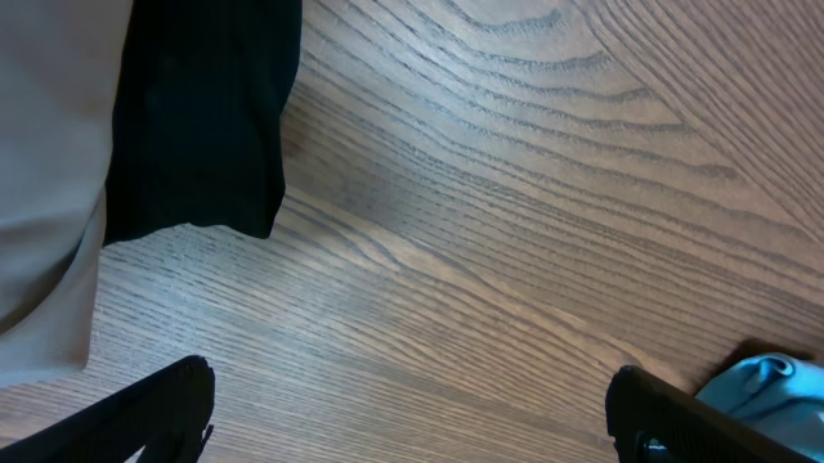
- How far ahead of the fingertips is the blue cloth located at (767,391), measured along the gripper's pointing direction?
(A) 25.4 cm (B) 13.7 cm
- (B) 13.7 cm
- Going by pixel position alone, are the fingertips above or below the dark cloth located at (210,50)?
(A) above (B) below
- (B) below
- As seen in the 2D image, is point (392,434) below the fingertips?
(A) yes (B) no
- (A) yes
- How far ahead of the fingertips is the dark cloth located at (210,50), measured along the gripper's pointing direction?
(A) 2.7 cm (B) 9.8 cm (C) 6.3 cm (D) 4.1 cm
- (D) 4.1 cm
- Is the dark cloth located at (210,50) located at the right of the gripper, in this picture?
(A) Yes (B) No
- (B) No
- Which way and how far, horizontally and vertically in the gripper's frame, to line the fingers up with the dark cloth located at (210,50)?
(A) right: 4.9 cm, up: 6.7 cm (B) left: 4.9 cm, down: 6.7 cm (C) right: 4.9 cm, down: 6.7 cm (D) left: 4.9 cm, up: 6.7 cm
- (D) left: 4.9 cm, up: 6.7 cm
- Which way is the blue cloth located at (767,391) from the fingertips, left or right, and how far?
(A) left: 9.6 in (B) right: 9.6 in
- (B) right: 9.6 in
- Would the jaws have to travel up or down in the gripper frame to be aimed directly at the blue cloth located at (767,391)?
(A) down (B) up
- (A) down
